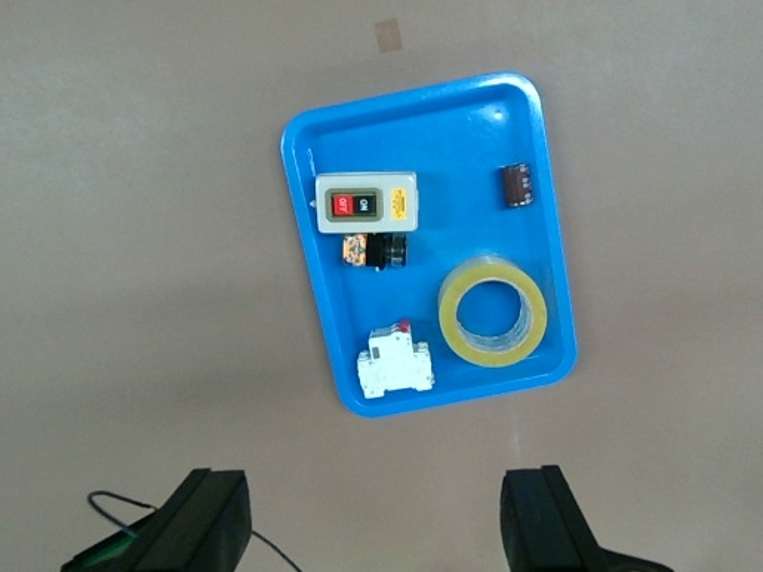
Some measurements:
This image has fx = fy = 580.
To photograph it on a seamless paper sweep, which of the tape at (488, 350) or the blue tray at (452, 134) would need the longer sheet? -> the blue tray
From a fixed spot the same distance from both, which of the blue tray at (452, 134) or the tape at (488, 350) would need more zoom to fill the frame? -> the tape
